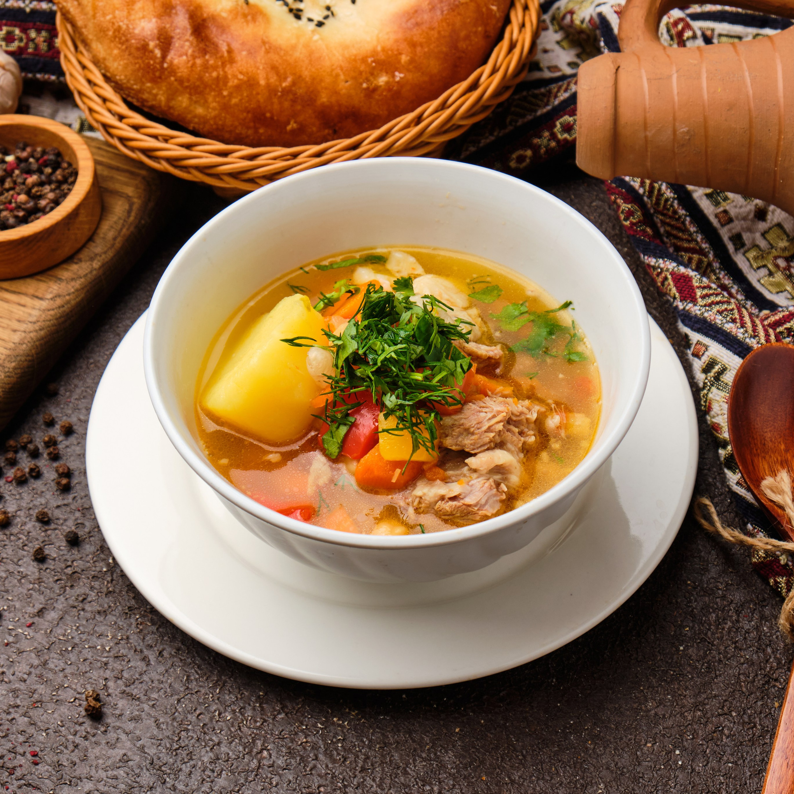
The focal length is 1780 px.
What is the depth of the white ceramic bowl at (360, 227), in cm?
57.0
